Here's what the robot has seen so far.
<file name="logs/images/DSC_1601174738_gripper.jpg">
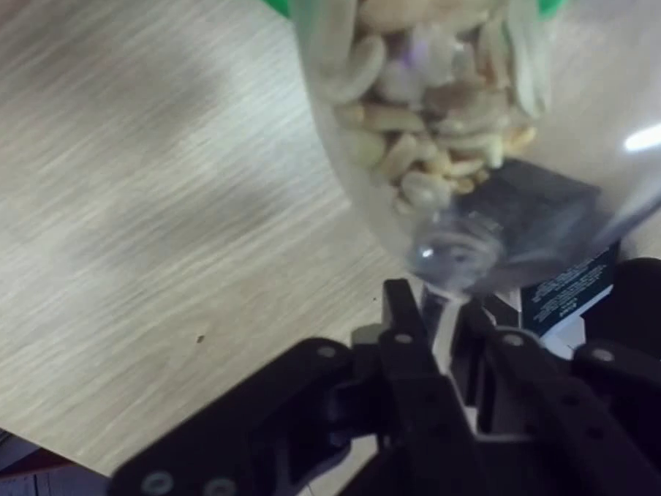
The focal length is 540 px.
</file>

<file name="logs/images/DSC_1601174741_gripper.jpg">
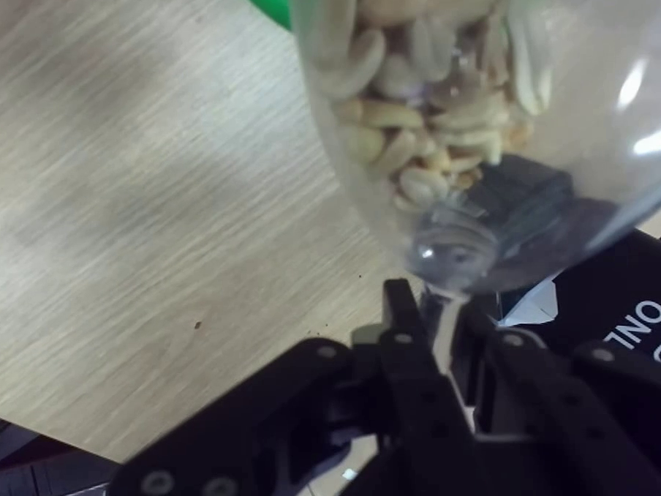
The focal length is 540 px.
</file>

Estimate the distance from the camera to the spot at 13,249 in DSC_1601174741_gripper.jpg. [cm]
Close to 20.0 cm.
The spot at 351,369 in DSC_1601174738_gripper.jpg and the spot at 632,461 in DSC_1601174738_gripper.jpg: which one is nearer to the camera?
Closer: the spot at 632,461 in DSC_1601174738_gripper.jpg
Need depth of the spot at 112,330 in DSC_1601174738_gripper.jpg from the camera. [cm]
About 23.3 cm.
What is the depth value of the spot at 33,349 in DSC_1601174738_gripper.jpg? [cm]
The depth is 21.9 cm.
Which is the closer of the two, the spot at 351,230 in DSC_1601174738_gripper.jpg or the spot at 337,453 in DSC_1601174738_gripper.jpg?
The spot at 337,453 in DSC_1601174738_gripper.jpg is nearer.
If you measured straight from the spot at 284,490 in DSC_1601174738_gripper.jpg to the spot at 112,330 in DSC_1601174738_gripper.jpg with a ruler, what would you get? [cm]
15.5 cm
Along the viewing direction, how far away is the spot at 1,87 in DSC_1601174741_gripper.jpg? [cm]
Close to 17.1 cm.
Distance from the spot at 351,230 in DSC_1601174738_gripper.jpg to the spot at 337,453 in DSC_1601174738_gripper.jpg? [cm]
I'd say 16.0 cm.
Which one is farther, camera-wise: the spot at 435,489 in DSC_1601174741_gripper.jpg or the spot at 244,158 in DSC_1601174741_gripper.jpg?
The spot at 244,158 in DSC_1601174741_gripper.jpg is the more distant one.
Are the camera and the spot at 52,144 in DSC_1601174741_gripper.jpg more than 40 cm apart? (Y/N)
N
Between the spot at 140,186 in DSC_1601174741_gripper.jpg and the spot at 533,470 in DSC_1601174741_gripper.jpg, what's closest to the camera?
The spot at 533,470 in DSC_1601174741_gripper.jpg is closer to the camera.
